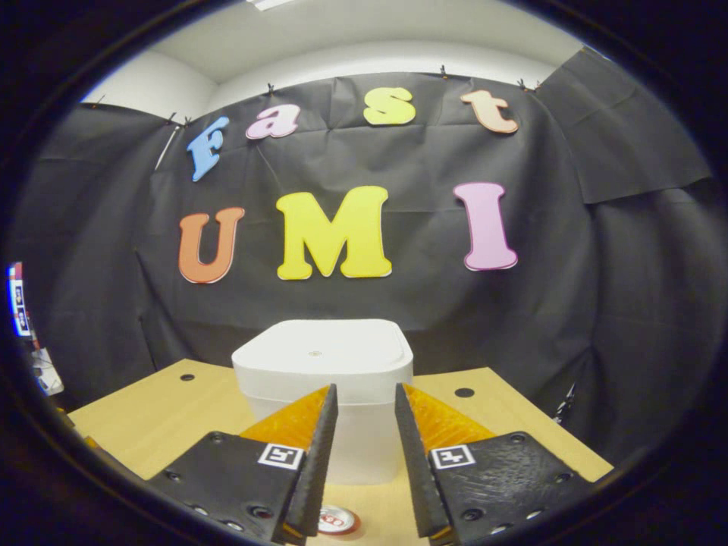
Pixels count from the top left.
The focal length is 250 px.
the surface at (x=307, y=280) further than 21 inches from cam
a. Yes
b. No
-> a
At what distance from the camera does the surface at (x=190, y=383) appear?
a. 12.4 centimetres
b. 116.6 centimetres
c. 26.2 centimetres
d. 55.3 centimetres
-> d
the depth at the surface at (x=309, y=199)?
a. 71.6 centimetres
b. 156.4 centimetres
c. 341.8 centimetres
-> a
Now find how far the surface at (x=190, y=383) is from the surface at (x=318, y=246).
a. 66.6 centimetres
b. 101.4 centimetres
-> a
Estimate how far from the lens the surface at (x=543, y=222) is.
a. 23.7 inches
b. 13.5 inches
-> a
